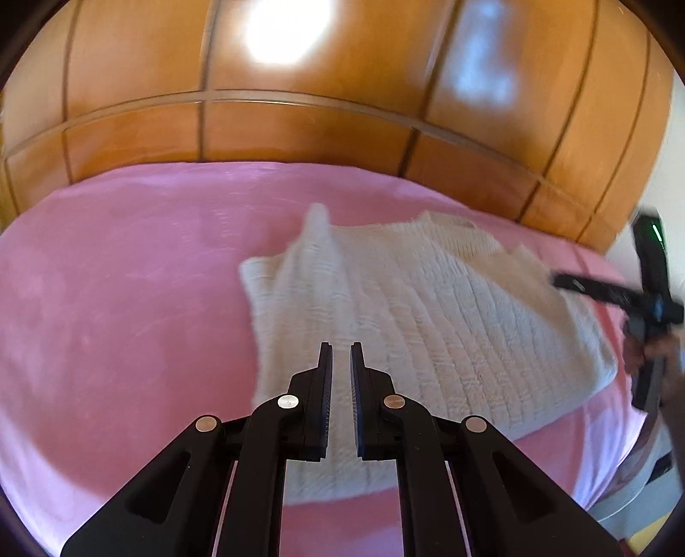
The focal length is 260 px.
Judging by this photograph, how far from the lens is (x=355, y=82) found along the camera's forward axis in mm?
332

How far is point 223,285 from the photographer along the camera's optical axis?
220mm

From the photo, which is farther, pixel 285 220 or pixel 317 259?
pixel 285 220

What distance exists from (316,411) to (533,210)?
75.3cm

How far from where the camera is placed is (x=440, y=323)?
0.753 feet

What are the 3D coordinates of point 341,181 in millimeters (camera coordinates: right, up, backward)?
(-2, 168, -407)

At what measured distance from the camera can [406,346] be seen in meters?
0.20

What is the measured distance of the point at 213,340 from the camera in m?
0.18

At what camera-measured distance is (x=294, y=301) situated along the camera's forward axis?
0.20m

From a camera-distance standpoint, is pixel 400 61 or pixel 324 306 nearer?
pixel 324 306

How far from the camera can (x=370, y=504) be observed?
0.397ft

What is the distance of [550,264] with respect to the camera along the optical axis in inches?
16.50

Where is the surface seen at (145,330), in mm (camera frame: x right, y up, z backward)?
(-158, -37, -168)

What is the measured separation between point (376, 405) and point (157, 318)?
0.19 m

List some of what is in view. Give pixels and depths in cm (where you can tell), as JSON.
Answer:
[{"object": "pink blanket", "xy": [107, 300]}, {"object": "cream knit sweater", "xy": [407, 321], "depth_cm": 22.2}]

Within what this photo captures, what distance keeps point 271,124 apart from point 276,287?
1.037ft

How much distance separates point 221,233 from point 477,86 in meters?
0.50

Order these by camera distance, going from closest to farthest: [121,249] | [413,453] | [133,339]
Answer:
[413,453] < [133,339] < [121,249]
